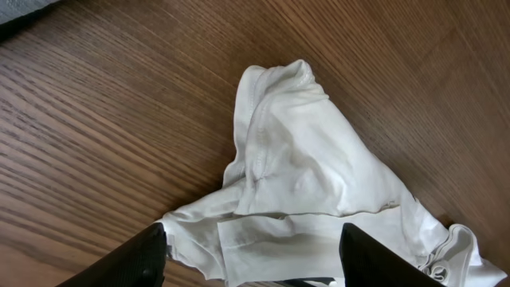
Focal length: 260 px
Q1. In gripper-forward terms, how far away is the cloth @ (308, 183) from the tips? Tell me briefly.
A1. That'd be 10.0 centimeters.

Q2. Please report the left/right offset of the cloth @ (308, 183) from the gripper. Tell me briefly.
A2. Estimate: 4.3 centimeters right.

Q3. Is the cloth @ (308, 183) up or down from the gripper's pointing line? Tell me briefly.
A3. Move the gripper down.

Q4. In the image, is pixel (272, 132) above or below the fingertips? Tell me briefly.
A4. In the image, pixel (272, 132) is above the fingertips.

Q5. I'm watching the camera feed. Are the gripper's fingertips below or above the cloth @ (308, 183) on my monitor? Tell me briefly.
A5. The gripper's fingertips appear below the cloth @ (308, 183) in the image.

